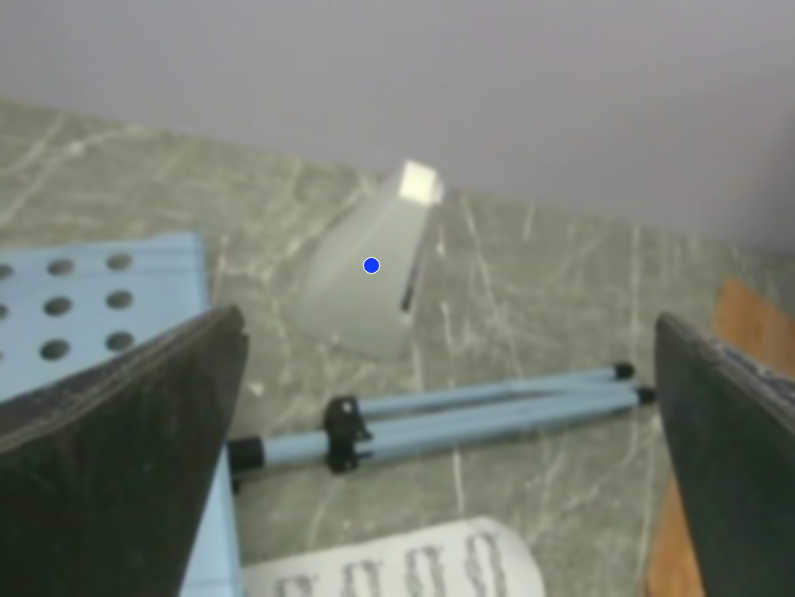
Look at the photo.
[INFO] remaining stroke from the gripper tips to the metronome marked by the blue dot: 10.7 in.
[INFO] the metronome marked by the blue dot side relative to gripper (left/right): Left.
